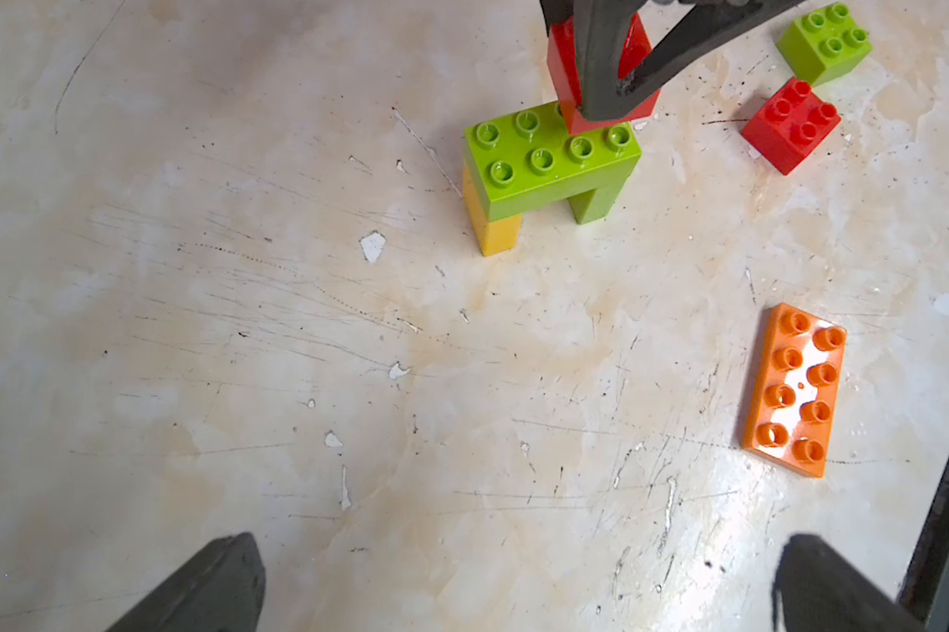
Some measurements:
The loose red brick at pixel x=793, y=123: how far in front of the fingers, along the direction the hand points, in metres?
0.210 metres ahead.
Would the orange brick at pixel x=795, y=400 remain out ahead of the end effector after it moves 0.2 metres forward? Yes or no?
No.
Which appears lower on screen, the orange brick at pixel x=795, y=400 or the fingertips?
The fingertips are lower in the image.
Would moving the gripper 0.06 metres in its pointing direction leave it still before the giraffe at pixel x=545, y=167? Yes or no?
Yes.
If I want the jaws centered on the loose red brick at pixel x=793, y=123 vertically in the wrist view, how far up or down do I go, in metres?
Nudge it 0.017 metres up.
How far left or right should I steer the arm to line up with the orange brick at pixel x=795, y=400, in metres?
0.121 metres right, roughly.
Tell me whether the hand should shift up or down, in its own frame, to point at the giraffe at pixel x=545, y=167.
It's up.
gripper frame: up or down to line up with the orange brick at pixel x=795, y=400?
You'd move down.
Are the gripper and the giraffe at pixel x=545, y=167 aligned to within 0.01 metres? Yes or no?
No.
